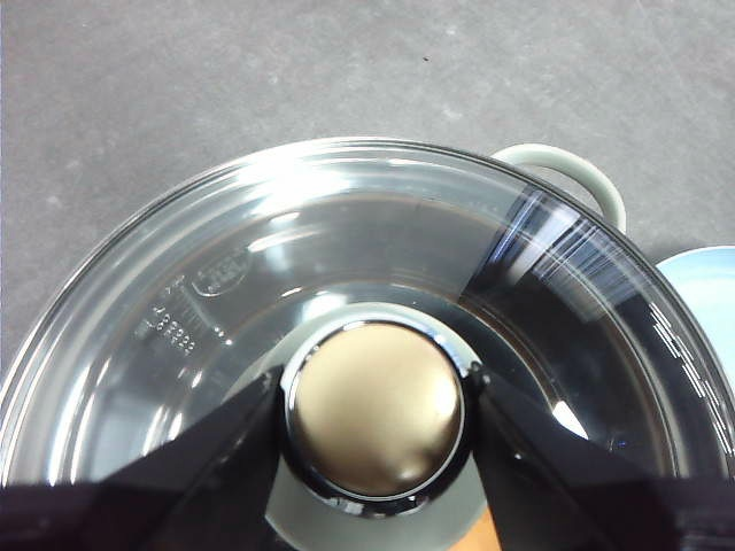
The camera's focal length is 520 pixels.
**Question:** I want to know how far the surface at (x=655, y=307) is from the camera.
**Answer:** around 0.193 meters

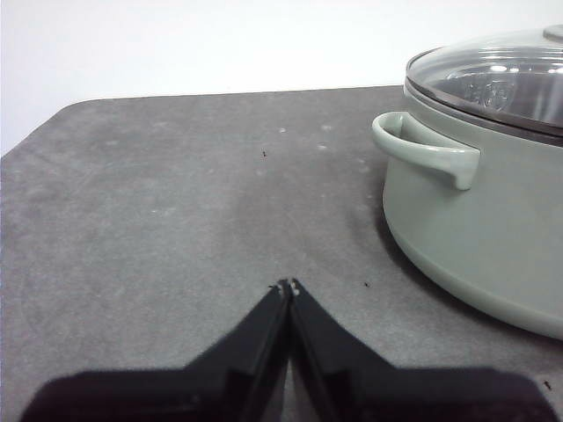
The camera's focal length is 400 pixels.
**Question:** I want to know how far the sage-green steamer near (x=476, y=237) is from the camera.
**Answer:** around 0.240 meters

